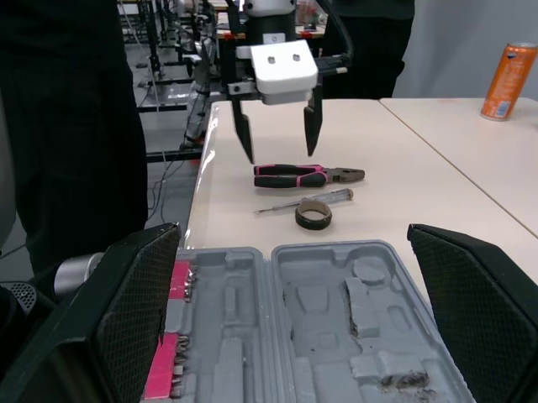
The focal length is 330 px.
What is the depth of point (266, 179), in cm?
42.5
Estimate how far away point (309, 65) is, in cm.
23.6
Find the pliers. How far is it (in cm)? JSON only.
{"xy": [279, 176], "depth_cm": 43.4}
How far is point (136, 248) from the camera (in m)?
0.07
